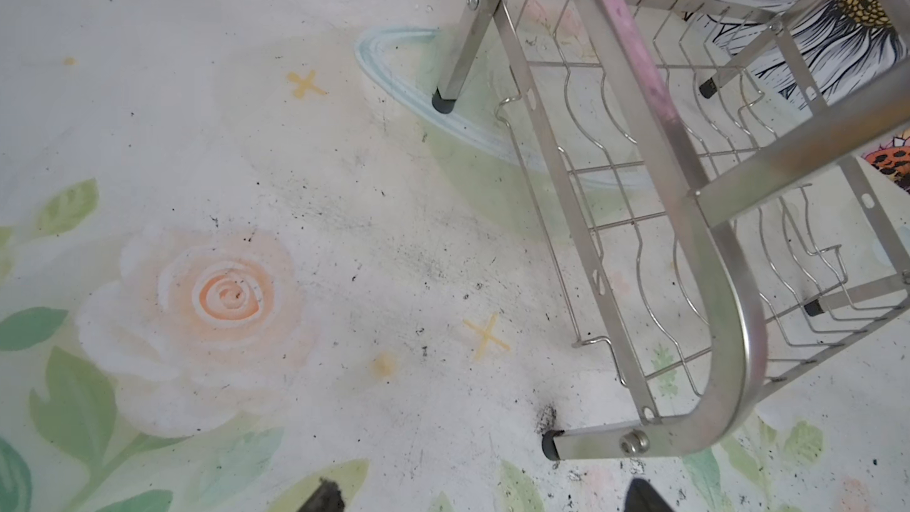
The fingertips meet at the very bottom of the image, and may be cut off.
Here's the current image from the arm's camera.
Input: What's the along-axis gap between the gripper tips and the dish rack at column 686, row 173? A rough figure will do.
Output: Around 3 inches.
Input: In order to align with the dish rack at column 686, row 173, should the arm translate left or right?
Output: Right.
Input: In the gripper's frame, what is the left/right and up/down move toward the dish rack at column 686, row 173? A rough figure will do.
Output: 2 inches right and 2 inches up.
